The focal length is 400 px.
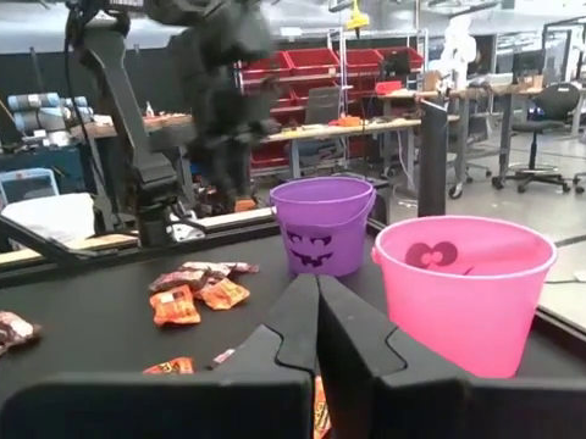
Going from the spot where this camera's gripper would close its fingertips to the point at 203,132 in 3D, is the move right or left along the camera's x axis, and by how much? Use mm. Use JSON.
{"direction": "left", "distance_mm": 114}

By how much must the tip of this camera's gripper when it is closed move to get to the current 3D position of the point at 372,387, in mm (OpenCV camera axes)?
(5, 7, -49)

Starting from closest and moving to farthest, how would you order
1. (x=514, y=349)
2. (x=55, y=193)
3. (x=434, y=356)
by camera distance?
(x=434, y=356)
(x=514, y=349)
(x=55, y=193)

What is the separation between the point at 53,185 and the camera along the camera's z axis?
90.86 inches

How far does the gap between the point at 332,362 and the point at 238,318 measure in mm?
410

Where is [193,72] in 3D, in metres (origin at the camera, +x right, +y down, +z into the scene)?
(-0.118, -0.174, 0.462)

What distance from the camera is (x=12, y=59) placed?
3.818m

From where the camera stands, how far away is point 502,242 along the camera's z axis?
395 millimetres

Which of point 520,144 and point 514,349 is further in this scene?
point 520,144

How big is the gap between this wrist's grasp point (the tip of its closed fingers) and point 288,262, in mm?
497

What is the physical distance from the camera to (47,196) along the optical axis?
92.42 inches

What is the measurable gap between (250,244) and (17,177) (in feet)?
7.203

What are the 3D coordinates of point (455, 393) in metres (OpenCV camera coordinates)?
(0.016, 0.017, 0.039)

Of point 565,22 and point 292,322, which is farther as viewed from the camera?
point 565,22

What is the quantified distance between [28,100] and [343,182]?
239.5cm

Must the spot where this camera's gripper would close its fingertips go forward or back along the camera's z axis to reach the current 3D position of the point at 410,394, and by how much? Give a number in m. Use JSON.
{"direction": "back", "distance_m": 0.060}

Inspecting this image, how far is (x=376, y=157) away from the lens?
4309 mm

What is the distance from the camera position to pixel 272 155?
3796 millimetres

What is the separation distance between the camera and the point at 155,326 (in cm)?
46.9

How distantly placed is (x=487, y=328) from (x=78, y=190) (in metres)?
2.611

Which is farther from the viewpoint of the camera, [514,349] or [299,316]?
[514,349]

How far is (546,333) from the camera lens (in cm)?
39.7

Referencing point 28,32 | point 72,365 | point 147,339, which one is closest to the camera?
point 72,365

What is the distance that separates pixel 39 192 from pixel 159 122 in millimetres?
838

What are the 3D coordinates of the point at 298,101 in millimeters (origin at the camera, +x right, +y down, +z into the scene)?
(52, -1204, 4039)

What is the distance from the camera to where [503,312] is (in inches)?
12.04

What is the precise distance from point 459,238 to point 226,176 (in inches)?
11.02
